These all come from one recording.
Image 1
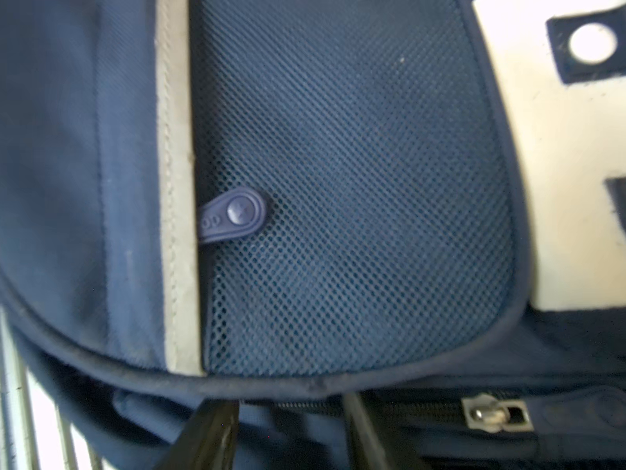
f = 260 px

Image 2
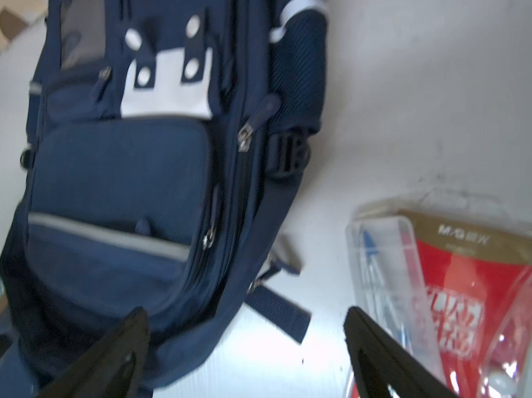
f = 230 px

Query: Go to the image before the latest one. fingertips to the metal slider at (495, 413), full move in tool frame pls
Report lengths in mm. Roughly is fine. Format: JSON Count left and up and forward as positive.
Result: {"left_mm": -70, "up_mm": -3, "forward_mm": -10}
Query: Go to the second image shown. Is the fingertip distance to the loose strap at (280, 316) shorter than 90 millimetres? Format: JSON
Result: {"estimate": false}
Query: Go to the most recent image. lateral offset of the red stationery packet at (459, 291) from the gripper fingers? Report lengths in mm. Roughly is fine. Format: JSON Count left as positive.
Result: {"left_mm": -141}
